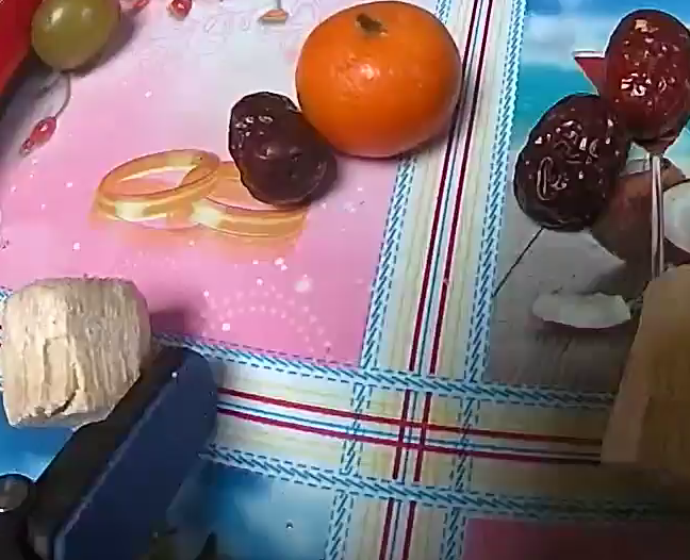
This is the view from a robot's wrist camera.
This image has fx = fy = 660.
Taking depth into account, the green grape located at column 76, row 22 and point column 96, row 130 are 3.1 cm apart.
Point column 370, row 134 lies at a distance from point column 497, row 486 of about 7.0 cm.
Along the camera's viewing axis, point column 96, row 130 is 15.9 cm out.
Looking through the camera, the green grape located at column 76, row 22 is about 15.9 cm away.
